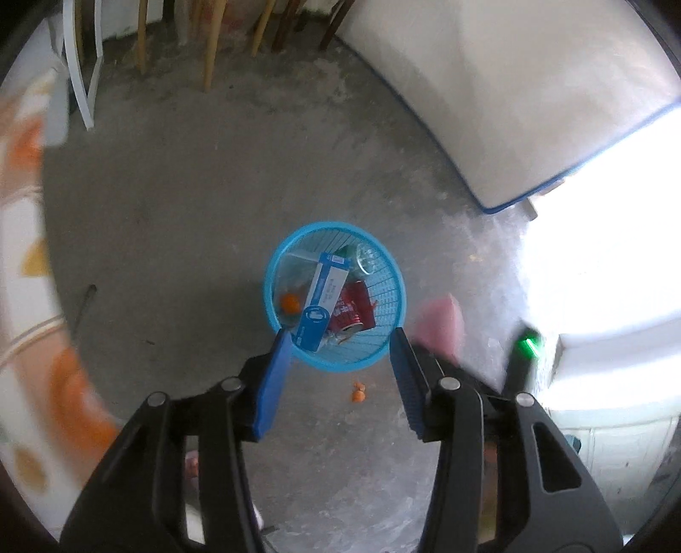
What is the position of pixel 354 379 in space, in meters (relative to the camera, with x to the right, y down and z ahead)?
(0.031, 0.270, 0.618)

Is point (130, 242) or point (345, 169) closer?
point (130, 242)

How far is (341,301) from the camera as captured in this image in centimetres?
48.5

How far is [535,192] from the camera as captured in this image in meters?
0.847

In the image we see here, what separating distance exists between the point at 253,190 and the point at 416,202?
0.553 meters

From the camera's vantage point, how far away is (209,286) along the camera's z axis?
1.760 feet

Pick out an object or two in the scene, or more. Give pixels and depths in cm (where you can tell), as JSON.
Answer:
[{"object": "sponge", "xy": [439, 323]}, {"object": "blue mesh basket", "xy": [341, 224]}, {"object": "blue-and-white box", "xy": [324, 298], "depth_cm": 40.7}, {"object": "red can", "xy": [353, 311], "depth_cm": 49.5}, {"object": "clear bottle", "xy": [366, 260]}]

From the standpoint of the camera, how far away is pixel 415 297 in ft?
2.502

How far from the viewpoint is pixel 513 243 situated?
1135 mm

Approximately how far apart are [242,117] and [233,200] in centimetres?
32.6

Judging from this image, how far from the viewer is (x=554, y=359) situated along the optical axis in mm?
1089

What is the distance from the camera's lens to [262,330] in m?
0.561

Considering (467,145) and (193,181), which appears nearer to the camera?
(193,181)

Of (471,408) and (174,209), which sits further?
(174,209)

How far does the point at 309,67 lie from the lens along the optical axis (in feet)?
2.930

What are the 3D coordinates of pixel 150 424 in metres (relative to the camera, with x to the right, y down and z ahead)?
(-0.057, 0.045, 0.051)

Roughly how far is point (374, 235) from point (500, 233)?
0.754m

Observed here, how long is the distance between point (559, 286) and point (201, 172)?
205.5cm
